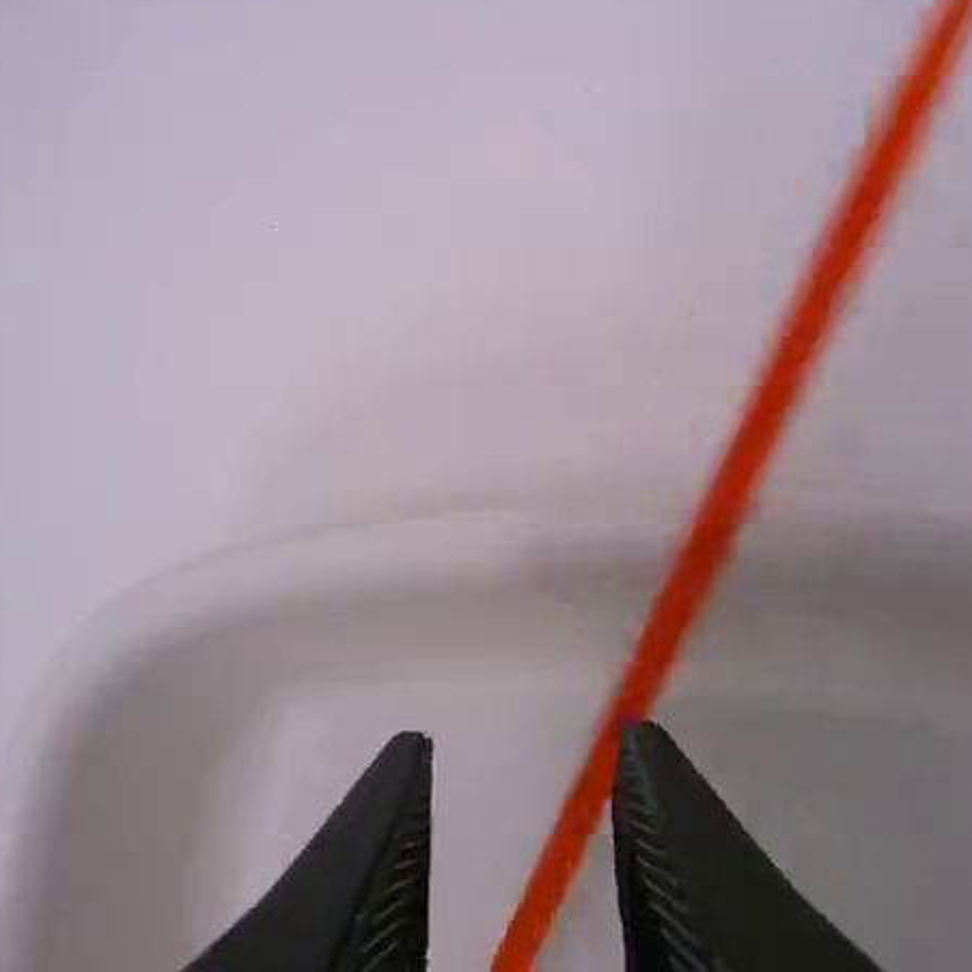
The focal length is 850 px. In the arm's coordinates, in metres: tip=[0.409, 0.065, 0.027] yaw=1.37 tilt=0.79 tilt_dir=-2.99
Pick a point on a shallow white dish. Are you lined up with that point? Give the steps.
Shallow white dish: at (953, 718)
Spot straight below the gripper: (647, 746)
Error right in the image ≈ 0.050 m
Error up in the image ≈ 0.005 m
Image right, in the arm's axes = (cos(yaw), sin(yaw)) = (cos(1.37), sin(1.37)) = (0.199, 0.980)
Image up, in the arm's axes = (-sin(yaw), cos(yaw)) = (-0.980, 0.199)
Move = error right × image right + error up × image up = 0.050 × (0.199, 0.980) + 0.005 × (-0.980, 0.199) = (0.005, 0.050) m
Target = tip + move = (0.409, 0.065) + (0.005, 0.050) = (0.414, 0.115) m
Distance to move = √(0.005² + 0.050²) = 0.050 m
Lined up (within 0.02 m)? 0.050 ≥ 0.02, so no
